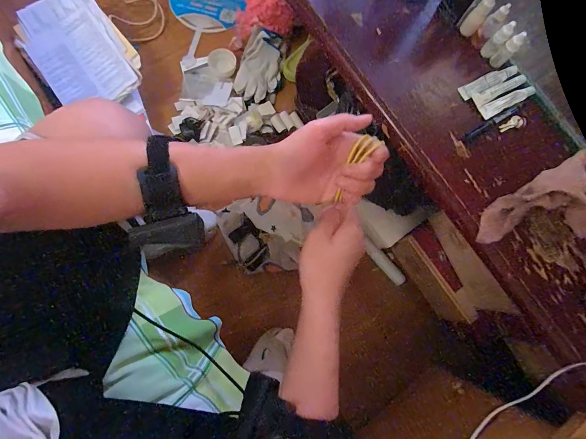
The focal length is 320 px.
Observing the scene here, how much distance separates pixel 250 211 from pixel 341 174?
445 millimetres

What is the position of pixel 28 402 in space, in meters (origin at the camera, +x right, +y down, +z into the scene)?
(-0.270, 0.187, 0.321)

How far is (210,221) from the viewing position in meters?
0.90

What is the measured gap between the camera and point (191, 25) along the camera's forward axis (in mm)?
1077

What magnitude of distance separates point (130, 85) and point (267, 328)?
77.2 cm

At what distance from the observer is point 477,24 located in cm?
49.9

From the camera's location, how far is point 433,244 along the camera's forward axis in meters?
0.71

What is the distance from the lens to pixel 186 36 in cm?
106.6

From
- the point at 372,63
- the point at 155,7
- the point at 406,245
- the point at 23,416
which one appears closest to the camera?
the point at 23,416

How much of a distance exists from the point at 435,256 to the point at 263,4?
2.760 ft

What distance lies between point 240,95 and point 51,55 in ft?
1.75

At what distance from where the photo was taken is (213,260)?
904mm

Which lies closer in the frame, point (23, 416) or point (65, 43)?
point (23, 416)

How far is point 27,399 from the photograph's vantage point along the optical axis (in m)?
0.32

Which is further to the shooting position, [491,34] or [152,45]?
[152,45]

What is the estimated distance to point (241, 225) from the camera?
91.1 centimetres

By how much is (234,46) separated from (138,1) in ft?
1.17

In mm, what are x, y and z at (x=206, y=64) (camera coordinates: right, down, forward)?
(-285, -508, 1034)

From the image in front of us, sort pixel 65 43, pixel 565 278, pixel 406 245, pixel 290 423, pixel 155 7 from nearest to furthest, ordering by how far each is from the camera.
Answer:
1. pixel 290 423
2. pixel 565 278
3. pixel 406 245
4. pixel 65 43
5. pixel 155 7

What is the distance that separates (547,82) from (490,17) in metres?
0.14

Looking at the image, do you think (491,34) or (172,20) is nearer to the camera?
(491,34)

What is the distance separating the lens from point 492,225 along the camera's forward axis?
45.4cm

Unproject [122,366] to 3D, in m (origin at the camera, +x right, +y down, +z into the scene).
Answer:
(-0.251, 0.216, 0.464)
